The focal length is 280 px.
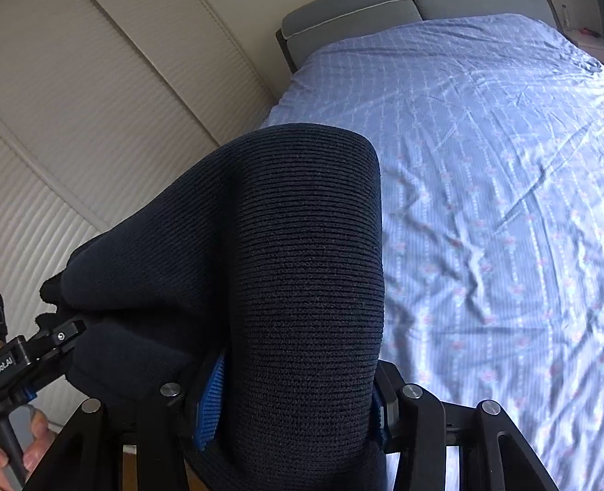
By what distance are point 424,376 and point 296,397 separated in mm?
344

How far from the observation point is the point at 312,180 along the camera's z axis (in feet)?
0.292

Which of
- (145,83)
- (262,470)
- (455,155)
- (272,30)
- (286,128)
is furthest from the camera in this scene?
(272,30)

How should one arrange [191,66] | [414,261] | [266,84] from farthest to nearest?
[266,84] → [191,66] → [414,261]

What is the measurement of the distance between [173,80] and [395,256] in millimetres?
1696

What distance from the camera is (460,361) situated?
1.061 feet

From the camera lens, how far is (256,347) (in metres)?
0.081

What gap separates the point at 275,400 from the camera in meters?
0.074

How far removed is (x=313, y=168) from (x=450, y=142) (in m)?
0.629

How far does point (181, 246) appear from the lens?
4.25 inches

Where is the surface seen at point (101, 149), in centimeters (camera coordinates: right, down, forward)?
(-95.6, -47.9, 104.2)

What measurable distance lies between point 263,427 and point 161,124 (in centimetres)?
168.0

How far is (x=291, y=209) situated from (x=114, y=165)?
1425mm

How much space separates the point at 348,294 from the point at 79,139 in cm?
143.6

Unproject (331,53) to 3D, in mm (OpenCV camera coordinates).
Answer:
(177, -1099, 1329)

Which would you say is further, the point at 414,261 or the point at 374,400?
the point at 414,261

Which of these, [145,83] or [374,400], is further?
[145,83]

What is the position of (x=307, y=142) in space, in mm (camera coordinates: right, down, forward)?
(2, -35, 92)

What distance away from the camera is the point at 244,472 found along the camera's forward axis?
0.218ft

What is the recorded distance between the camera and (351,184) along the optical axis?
0.300 feet

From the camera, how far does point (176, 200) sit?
10.7 cm

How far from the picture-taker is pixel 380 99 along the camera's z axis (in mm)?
831

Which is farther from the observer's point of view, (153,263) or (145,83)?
(145,83)
